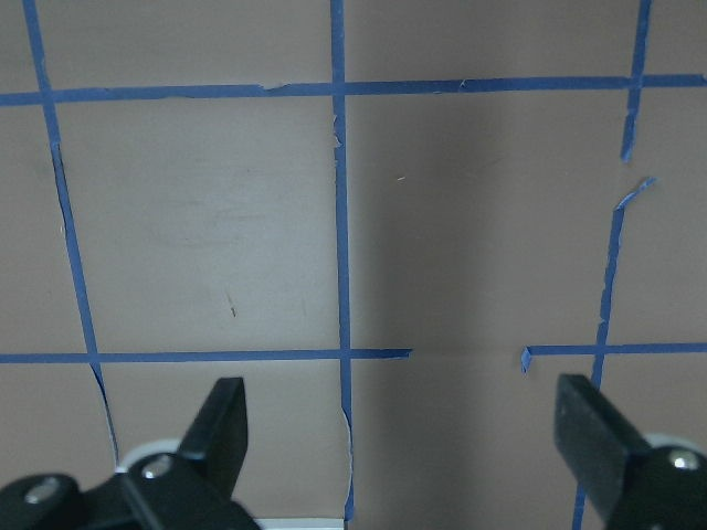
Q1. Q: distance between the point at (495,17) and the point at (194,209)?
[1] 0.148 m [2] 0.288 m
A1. 2

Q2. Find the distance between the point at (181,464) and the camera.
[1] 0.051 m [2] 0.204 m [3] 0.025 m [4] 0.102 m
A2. 4

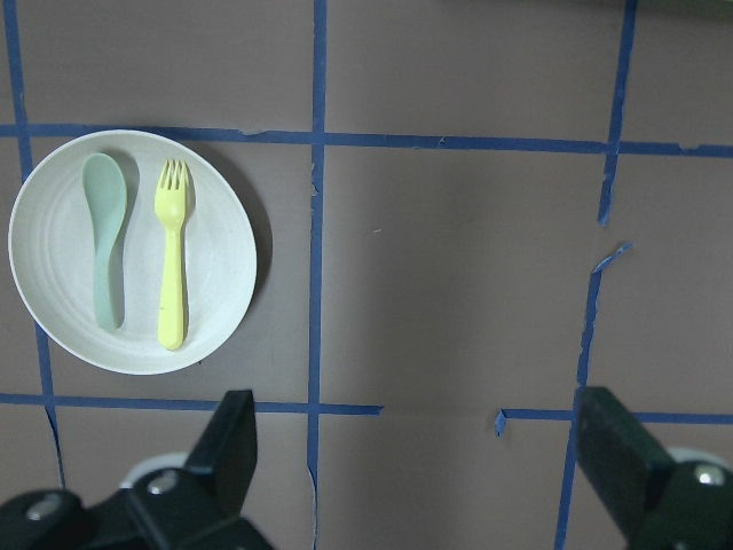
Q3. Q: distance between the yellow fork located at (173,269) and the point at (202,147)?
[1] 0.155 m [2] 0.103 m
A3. 2

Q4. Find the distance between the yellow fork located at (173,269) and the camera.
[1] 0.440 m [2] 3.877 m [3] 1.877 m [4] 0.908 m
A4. 1

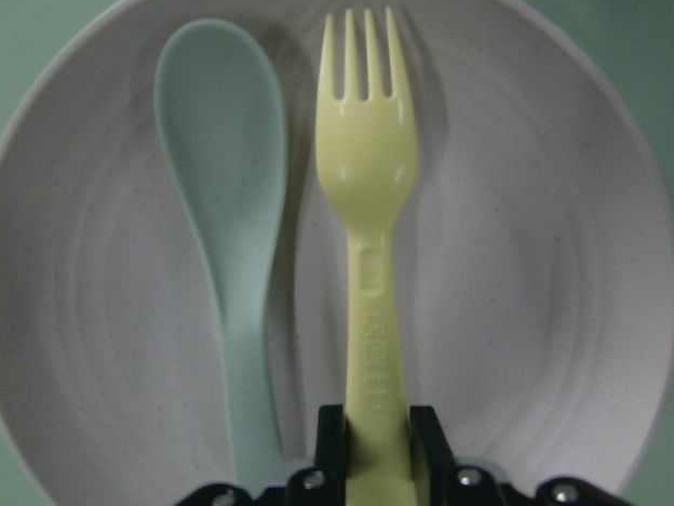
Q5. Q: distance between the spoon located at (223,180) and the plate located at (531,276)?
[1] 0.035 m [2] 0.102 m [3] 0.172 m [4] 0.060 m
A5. 2

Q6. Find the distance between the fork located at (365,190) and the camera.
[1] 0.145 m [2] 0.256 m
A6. 1

